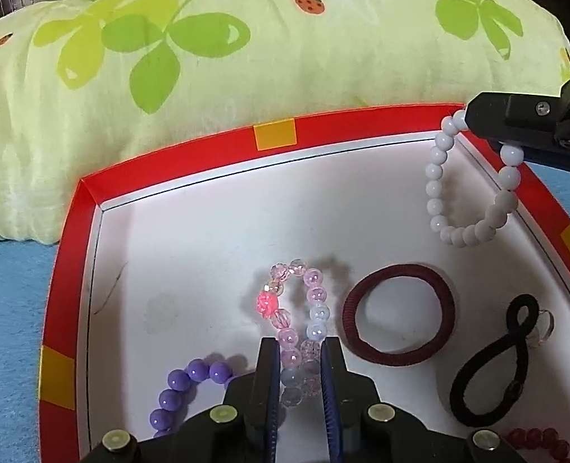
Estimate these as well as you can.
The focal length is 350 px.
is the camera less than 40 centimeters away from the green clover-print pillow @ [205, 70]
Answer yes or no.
yes
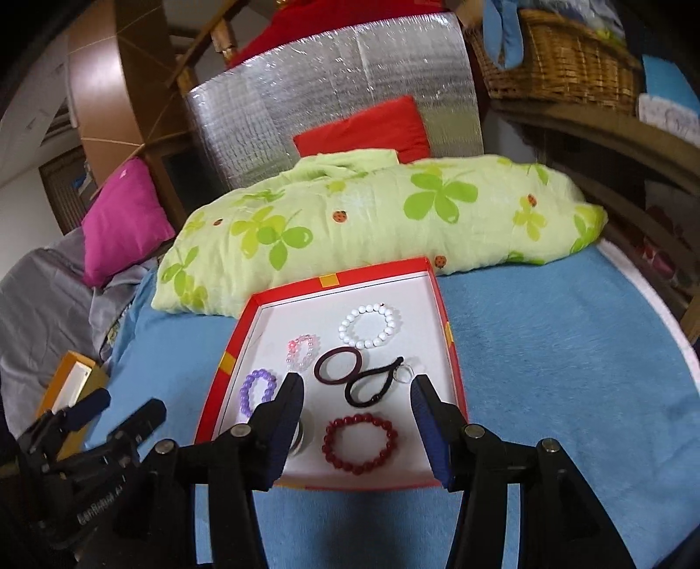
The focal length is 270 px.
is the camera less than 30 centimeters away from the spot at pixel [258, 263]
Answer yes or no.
no
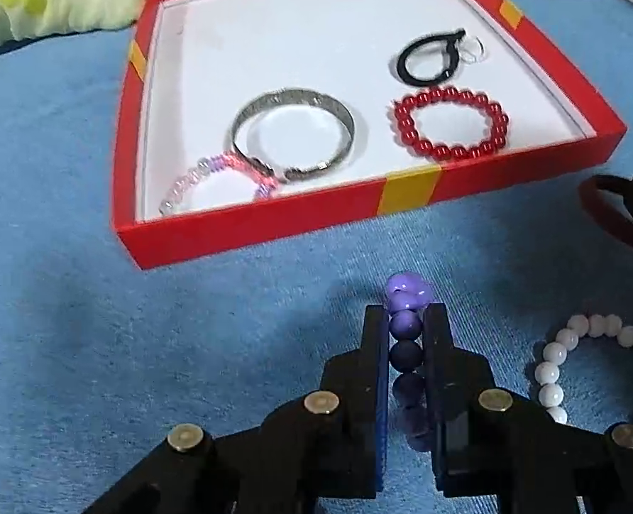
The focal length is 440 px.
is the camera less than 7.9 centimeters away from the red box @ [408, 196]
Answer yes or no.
no
